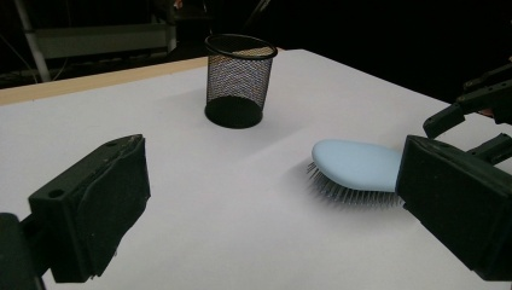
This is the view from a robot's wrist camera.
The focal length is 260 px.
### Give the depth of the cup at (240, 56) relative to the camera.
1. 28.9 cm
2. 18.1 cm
1. 28.9 cm

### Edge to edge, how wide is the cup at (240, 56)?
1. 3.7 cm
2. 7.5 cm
2. 7.5 cm

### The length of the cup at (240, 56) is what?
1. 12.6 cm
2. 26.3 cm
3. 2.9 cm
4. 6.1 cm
1. 12.6 cm

